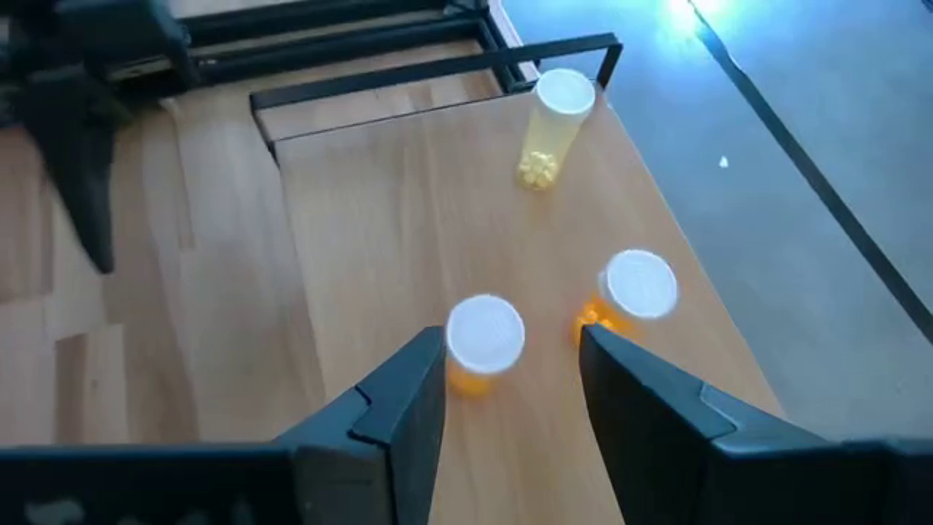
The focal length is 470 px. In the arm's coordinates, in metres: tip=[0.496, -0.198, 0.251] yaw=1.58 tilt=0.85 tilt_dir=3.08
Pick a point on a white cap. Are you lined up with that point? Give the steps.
White cap: at (484, 321)
Spot straight below the gripper: (480, 421)
Gap right in the image ≈ -0.004 m
Gap up in the image ≈ 0.022 m
Image right, in the arm's axes = (cos(yaw), sin(yaw)) = (cos(1.58), sin(1.58)) = (-0.009, 1.000)
Image up, in the arm's axes = (-sin(yaw), cos(yaw)) = (-1.000, -0.009)
Move = gap right * image right + gap up * image up = -0.004 * (-0.009, 1.000) + 0.022 * (-1.000, -0.009) = (-0.022, -0.004) m
Target = tip + move = (0.496, -0.198) + (-0.022, -0.004) = (0.474, -0.202) m
Distance to move = sqrt((-0.022)^2 + (-0.004)^2) = 0.022 m
Lined up (within 0.02 m)? 0.022 >= 0.02, so no
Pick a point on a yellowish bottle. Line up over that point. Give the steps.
Yellowish bottle: at (633, 299)
Spot straight below the gripper: (480, 421)
Gap right in the image ≈ 0.049 m
Gap up in the image ≈ 0.032 m
Image right, in the arm's axes = (cos(yaw), sin(yaw)) = (cos(1.58), sin(1.58)) = (-0.009, 1.000)
Image up, in the arm's axes = (-sin(yaw), cos(yaw)) = (-1.000, -0.009)
Move = gap right * image right + gap up * image up = 0.049 * (-0.009, 1.000) + 0.032 * (-1.000, -0.009) = (-0.032, 0.049) m
Target = tip + move = (0.496, -0.198) + (-0.032, 0.049) = (0.464, -0.149) m
Distance to move = sqrt((-0.032)^2 + 0.049^2) = 0.059 m
Lined up before moving (within 0.02 m)? 0.059 >= 0.02, so no
